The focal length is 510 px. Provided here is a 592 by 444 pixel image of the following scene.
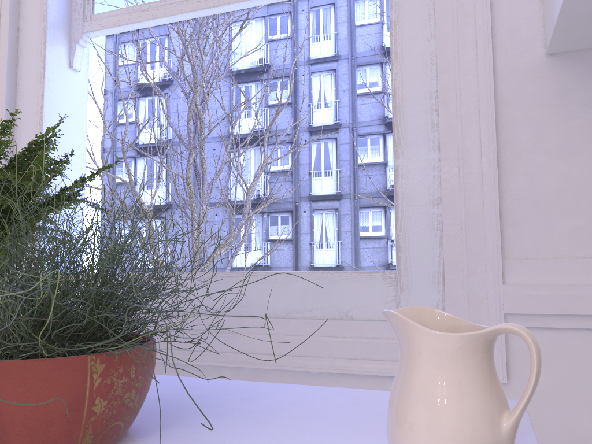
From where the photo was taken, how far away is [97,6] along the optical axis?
63.8 inches

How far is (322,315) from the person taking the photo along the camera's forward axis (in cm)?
117

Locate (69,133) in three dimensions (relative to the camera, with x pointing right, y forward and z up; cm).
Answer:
(-71, 160, 28)

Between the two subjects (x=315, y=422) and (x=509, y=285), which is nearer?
(x=315, y=422)

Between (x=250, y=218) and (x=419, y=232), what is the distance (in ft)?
7.84

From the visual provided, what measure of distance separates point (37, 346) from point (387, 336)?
2.45 feet

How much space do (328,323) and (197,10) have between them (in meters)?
0.97

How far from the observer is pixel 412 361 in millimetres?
464

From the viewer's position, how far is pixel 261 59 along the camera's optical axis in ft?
16.4

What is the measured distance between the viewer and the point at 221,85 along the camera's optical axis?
202 inches

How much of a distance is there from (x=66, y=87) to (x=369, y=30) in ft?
11.8

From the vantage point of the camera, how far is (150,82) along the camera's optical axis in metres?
3.42

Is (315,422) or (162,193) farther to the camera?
(162,193)

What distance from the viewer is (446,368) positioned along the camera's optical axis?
445mm

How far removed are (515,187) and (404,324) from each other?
0.67 meters

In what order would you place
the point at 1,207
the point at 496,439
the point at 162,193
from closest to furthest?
the point at 496,439
the point at 1,207
the point at 162,193

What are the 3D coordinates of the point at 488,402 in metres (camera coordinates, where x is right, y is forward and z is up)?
(0.16, 0.44, -0.15)

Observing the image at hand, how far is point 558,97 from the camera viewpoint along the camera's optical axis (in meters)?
1.02

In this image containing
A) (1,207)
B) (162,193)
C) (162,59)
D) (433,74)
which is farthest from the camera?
(162,193)

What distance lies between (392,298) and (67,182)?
107 centimetres

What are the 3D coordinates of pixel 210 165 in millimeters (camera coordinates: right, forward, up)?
(-847, 5090, 565)

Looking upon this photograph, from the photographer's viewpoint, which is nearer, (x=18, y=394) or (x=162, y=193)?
(x=18, y=394)

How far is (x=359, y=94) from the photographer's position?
4.64m
